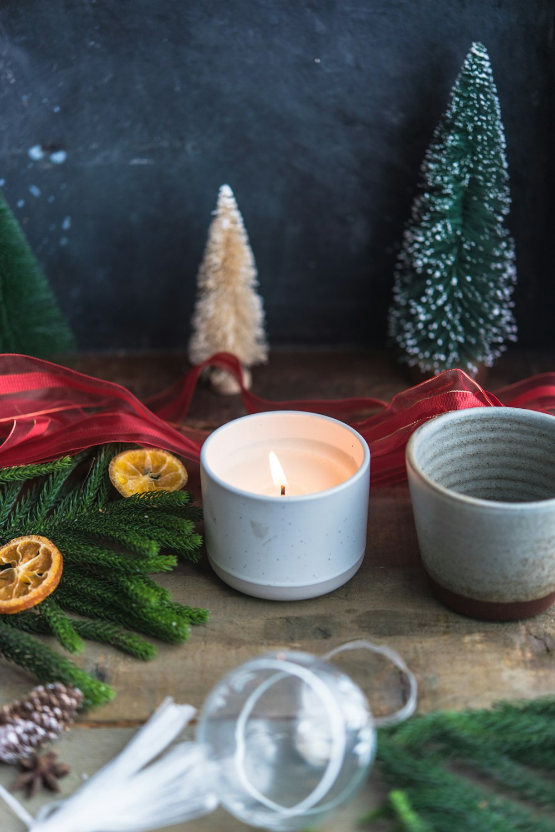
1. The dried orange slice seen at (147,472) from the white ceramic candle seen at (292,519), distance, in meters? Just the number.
0.128
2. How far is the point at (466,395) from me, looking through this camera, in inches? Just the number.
25.2
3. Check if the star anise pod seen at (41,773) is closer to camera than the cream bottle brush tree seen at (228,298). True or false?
true
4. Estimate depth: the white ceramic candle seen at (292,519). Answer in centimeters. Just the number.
56.8
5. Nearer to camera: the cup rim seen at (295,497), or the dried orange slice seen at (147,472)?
cup rim
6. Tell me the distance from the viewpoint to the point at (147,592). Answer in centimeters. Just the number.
57.7
